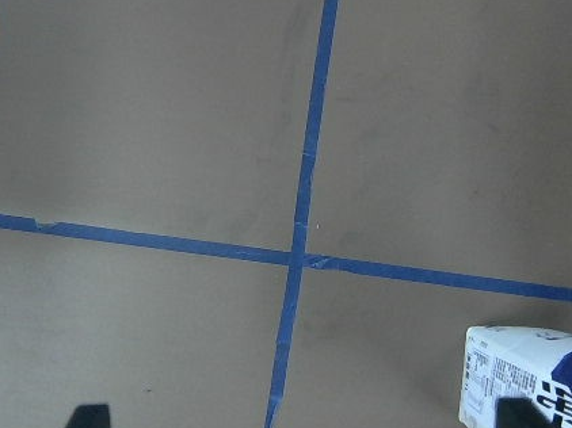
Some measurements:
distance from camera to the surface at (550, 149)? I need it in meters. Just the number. 0.467
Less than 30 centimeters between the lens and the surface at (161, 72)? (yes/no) No
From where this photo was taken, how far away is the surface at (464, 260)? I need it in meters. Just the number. 0.470
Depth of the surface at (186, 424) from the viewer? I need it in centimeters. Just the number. 46.4
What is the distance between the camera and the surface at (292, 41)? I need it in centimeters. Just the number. 44.7
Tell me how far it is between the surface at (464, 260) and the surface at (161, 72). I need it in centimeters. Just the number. 25.8
